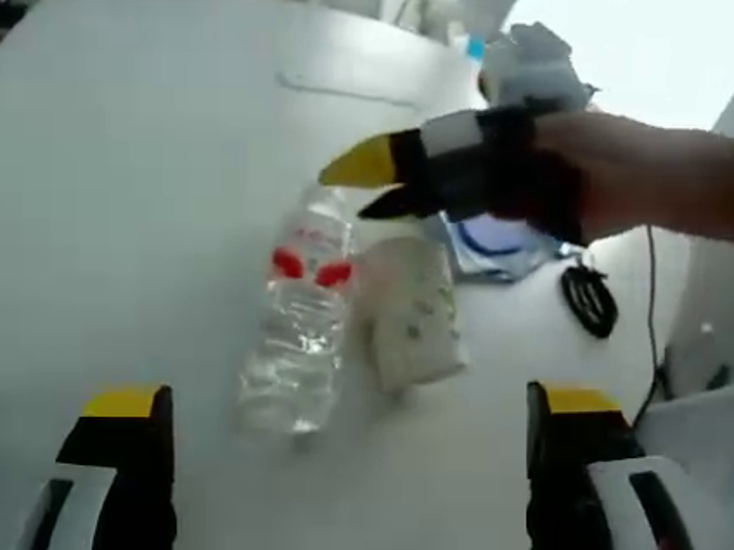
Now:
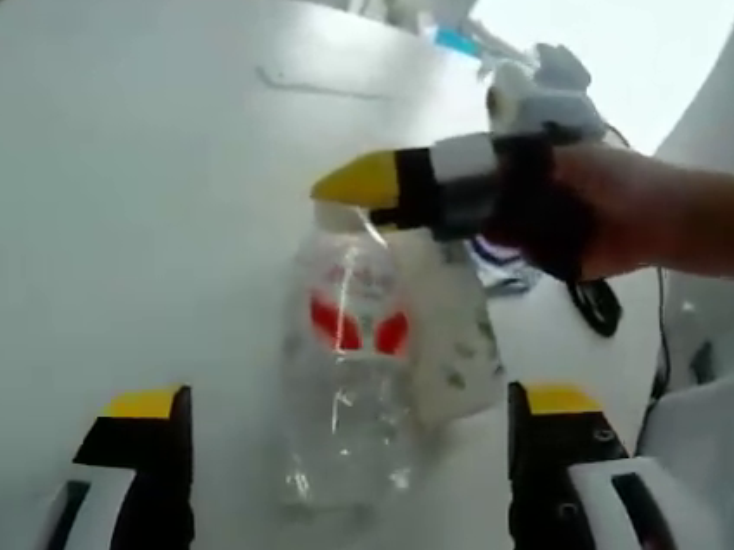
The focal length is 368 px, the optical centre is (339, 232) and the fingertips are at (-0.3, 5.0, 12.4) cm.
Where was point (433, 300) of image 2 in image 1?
[395, 266]
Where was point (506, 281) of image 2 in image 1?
[491, 270]
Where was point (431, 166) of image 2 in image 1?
[422, 144]
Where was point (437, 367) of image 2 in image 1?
[392, 325]
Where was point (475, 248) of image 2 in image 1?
[462, 236]
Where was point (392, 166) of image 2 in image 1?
[387, 148]
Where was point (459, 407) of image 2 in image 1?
[419, 371]
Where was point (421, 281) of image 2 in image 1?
[388, 247]
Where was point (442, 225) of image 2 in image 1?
[435, 199]
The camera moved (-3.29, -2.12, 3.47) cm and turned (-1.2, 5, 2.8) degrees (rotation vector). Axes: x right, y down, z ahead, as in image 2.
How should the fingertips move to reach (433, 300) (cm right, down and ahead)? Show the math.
In image 1: (395, 266)
Lens distortion: small
Without the rotation = (395, 266) rotated by (1.2, -5, -2.8) degrees = (364, 256)
Shift in x = 364 − 433 = -69 px
Pixels from centre = 364 − 339 = 25 px
Depth = (focal length × move right − pixels from centre × move ahead) / shift = (368 × (-3.29) − 25 × 3.47) / (-69) = (-1210.72 − 86.75) / (-69) = -1297.47 / (-69) = 18.8 cm
Right of the camera ≈ 5.0 cm
Down from the camera ≈ 3.6 cm
Offset = (right, down, depth) − fingertips = (5.0, 3.6, 18.8) − (-0.3, 5.0, 12.4) = (5.3, -1.4, 6.4) cm
Would the fingertips close on that exact spot? no
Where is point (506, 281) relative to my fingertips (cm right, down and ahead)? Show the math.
In image 1: (491, 270)
Lens distortion: small
Without the rotation = (491, 270) rotated by (1.2, -5, -2.8) degrees = (456, 255)
Shift in x = 456 − 506 = -50 px
Pixels from centre = 456 − 339 = 117 px
Depth = (focal length × move right − pixels from centre × move ahead) / shift = (368 × (-3.29) − 117 × 3.47) / (-50) = (-1210.72 − 405.99) / (-50) = -1616.71 / (-50) = 32.3 cm
Right of the camera ≈ 16.0 cm
Down from the camera ≈ 4.7 cm
Offset = (right, down, depth) − fingertips = (16.0, 4.7, 32.3) − (-0.3, 5.0, 12.4) = (16.3, -0.3, 19.9) cm
Would the fingertips close on that exact spot? no
